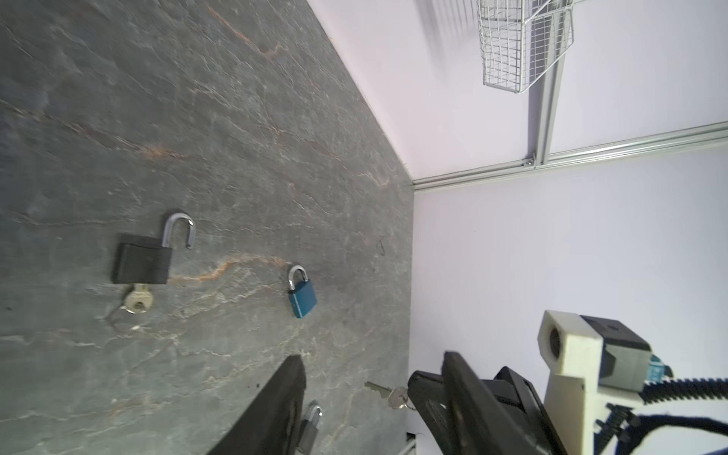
Operator: What's the distance between the gripper's fingertips and the blue padlock near (302, 294) (cm)?
Robot: 26.6 cm
Operator: Which is closer to the end-of-arm tool, the black padlock near (142, 258) or the key near (398, 403)?
Robot: the key
